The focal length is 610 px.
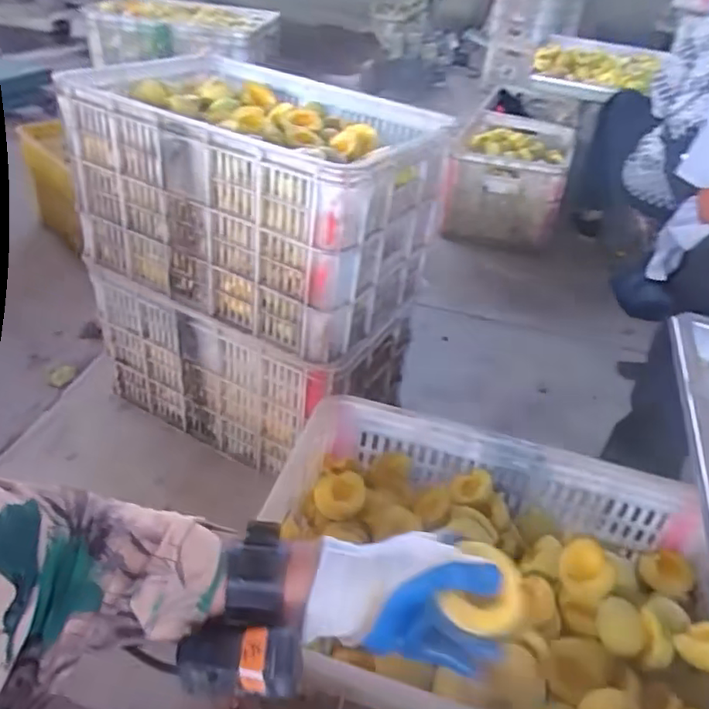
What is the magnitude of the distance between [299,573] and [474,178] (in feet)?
5.190

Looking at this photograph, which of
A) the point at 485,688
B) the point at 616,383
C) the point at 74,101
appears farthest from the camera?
the point at 616,383

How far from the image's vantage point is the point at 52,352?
1347mm

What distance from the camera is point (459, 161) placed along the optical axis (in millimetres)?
1763

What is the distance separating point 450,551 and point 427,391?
0.962m

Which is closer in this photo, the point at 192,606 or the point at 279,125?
the point at 192,606

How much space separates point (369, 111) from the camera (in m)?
0.973

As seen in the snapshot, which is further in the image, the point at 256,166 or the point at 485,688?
the point at 256,166

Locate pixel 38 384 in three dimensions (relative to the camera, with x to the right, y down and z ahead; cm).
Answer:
(-65.8, 6.2, 126.9)

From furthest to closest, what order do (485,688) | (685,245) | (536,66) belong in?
(536,66) → (685,245) → (485,688)

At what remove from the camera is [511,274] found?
1748 millimetres

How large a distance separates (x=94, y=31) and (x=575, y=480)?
1.668 metres

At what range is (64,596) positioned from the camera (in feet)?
1.148

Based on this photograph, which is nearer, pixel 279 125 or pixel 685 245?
pixel 279 125

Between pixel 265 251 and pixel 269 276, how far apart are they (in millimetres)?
35

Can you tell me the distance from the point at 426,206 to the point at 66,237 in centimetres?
121.6

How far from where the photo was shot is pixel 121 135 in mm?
833

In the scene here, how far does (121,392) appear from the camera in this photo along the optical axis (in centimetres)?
117.5

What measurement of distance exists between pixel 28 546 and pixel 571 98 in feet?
7.162

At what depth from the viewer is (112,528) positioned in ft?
1.203

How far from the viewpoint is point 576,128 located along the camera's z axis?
210.5 centimetres

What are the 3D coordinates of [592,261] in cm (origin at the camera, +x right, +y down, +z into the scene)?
(69.6, -27.3, 178.5)

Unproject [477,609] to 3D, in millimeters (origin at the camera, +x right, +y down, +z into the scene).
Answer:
(86, 179, 427)
